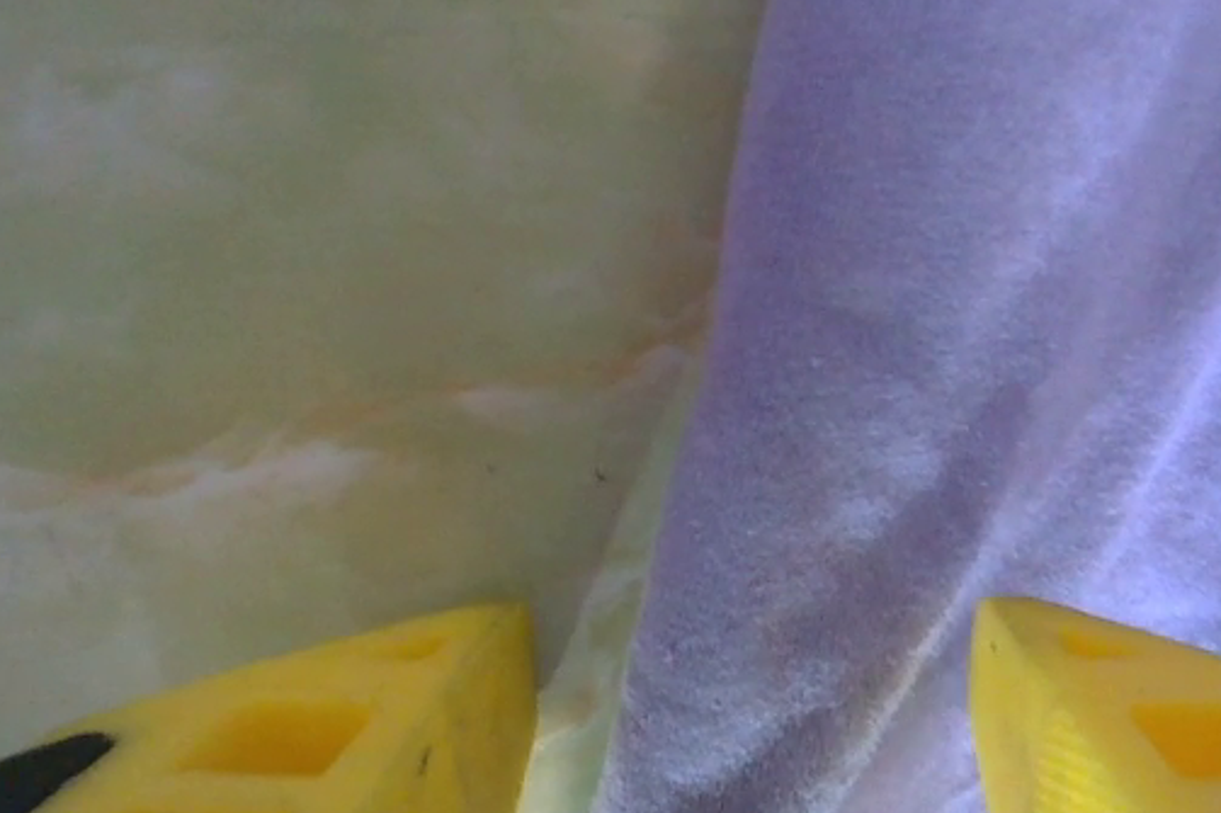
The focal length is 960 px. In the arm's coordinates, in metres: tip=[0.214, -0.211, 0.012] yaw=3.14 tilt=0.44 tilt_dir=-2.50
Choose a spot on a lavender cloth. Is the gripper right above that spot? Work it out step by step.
Lavender cloth: pixel (1117, 309)
Where the gripper would land: (748, 583)
Gap right in the image: about 0.042 m
Gap up in the image: about 0.025 m
Image right, in the arm's axes = (cos(yaw), sin(yaw)) = (cos(3.14), sin(3.14)) = (-1.000, 0.002)
Image up, in the arm's axes = (-sin(yaw), cos(yaw)) = (-0.002, -1.000)
Move = gap right * image right + gap up * image up = 0.042 * (-1.000, 0.002) + 0.025 * (-0.002, -1.000) = (-0.042, -0.025) m
Goal = tip + move = (0.214, -0.211) + (-0.042, -0.025) = (0.172, -0.236) m
Length of the move = sqrt((-0.042)^2 + (-0.025)^2) = 0.049 m
Lined up (within 0.02 m)? 0.049 >= 0.02, so no
